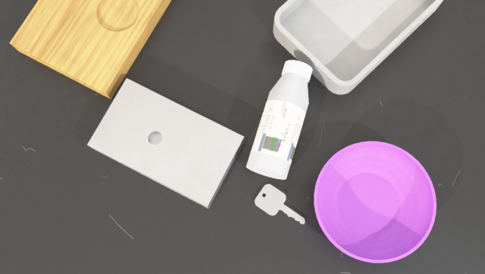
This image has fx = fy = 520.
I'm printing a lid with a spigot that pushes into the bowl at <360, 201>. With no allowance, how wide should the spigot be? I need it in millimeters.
113
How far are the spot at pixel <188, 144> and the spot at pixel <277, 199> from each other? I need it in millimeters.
107
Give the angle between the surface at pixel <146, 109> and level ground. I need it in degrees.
0
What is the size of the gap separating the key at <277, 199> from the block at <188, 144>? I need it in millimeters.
38
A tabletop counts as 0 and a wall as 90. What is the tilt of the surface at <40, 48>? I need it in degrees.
0
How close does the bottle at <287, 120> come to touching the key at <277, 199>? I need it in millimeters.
7
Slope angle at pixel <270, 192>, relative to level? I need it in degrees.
0
